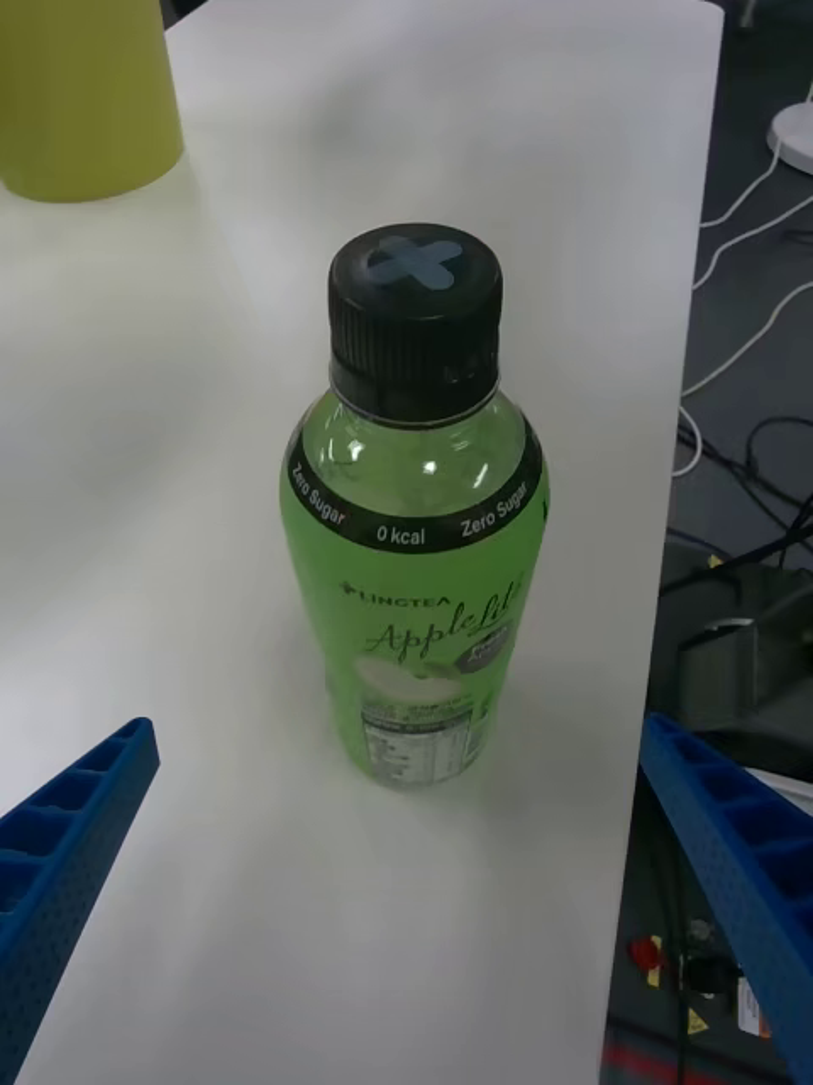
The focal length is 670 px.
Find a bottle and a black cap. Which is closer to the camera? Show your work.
Bottle: pixel (414, 517), depth ≈ 13.0 cm
Black cap: pixel (414, 322), depth ≈ 10.5 cm
Compare the depths: 10.5 < 13.0
Closer: black cap
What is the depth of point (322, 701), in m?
0.291
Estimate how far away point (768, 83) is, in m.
2.438
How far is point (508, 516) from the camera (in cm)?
13.7
